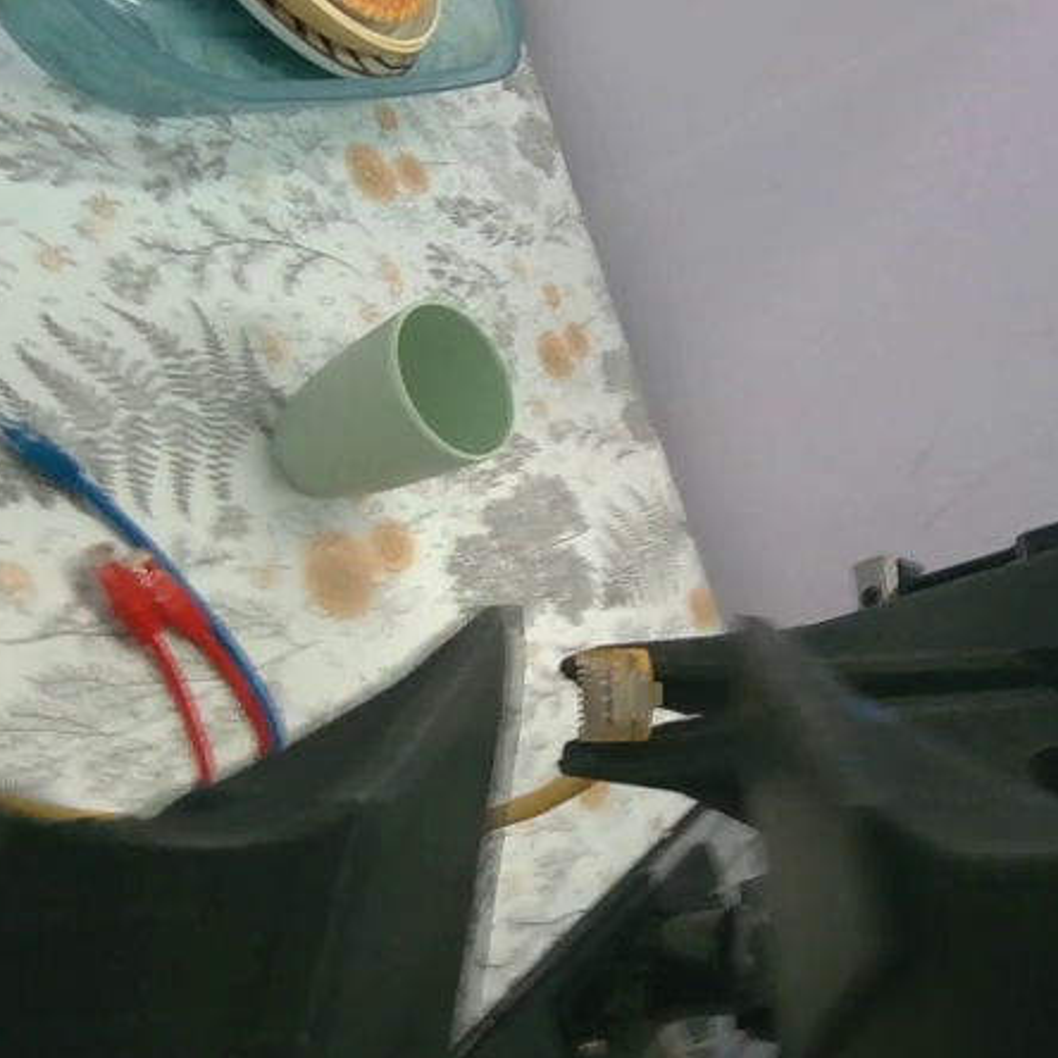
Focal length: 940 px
Measure the width of the pale green cup from the image. Reply in plain English.
Answer: About 6.8 centimeters across.
Report the depth value at the yellow plug. Reply in plain English.
Answer: 15.5 centimeters, roughly.
In three-dimensional space, how far apart are the pale green cup at x=389, y=401 and the yellow plug at x=615, y=692? Reply in plain English.
Answer: Close to 27.4 centimeters.
